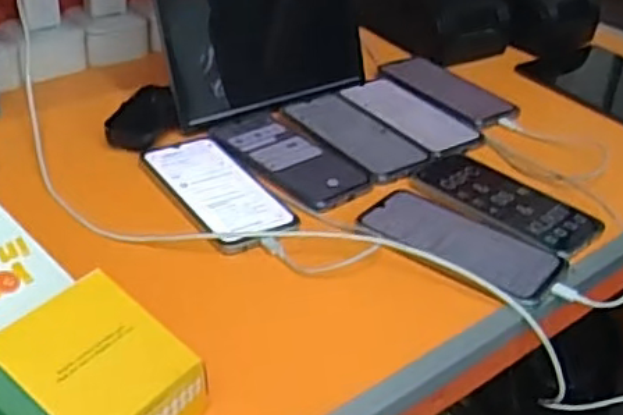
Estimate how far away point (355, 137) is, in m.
0.820
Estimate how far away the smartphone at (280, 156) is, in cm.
76.9
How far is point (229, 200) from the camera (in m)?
0.708
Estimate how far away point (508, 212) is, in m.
0.726
